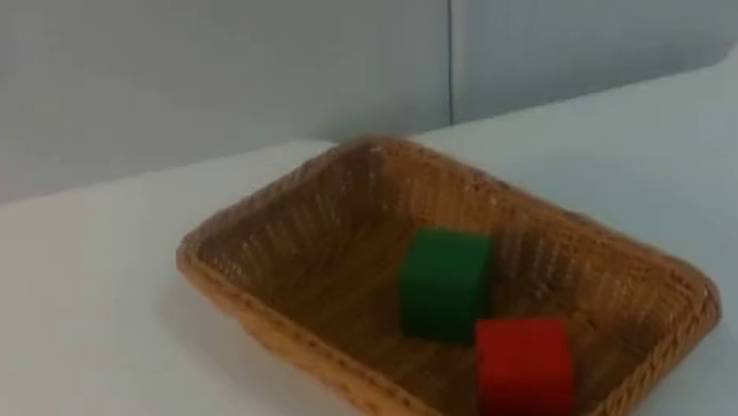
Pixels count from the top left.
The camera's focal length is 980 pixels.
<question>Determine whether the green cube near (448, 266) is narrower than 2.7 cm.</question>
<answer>no</answer>
